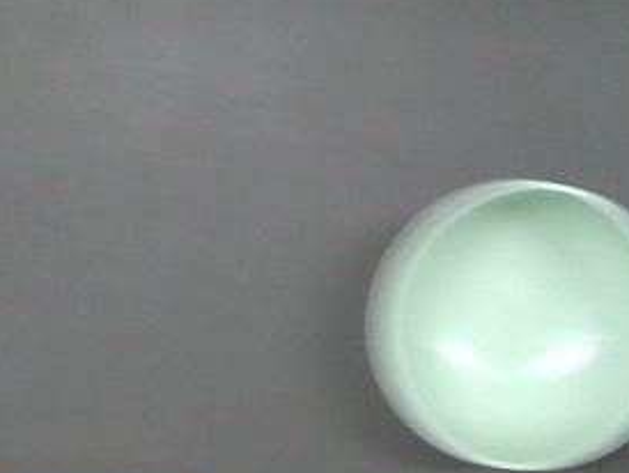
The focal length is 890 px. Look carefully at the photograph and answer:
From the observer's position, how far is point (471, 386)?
1.476ft

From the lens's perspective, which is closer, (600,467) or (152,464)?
(600,467)

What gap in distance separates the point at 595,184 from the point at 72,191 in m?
0.28

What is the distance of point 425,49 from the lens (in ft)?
1.54

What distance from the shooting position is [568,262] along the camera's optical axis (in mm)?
442

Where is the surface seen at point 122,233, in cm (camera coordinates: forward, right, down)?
(49.0, -10.4, -0.1)

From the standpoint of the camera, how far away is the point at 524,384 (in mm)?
449

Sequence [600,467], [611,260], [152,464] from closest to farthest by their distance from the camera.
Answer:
[611,260] < [600,467] < [152,464]

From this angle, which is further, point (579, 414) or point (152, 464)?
point (152, 464)

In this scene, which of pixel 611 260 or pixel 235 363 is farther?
pixel 235 363

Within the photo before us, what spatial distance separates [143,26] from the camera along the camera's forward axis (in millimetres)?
489

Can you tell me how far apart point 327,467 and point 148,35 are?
0.25 meters

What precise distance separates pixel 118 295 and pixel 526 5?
0.26 m

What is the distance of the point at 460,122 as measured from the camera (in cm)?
46.7

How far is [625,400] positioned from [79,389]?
0.954 ft

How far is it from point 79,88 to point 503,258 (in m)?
0.24

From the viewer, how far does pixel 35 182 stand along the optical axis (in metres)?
0.50

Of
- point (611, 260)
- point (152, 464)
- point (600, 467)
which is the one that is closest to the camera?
point (611, 260)

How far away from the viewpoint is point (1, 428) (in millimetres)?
499

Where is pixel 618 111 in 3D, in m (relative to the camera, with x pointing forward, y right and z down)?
(0.456, 0.153, -0.062)

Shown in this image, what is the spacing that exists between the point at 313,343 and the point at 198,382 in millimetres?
67

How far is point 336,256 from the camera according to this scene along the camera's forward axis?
0.47 m

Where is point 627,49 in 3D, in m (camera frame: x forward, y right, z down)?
(0.456, 0.156, -0.092)
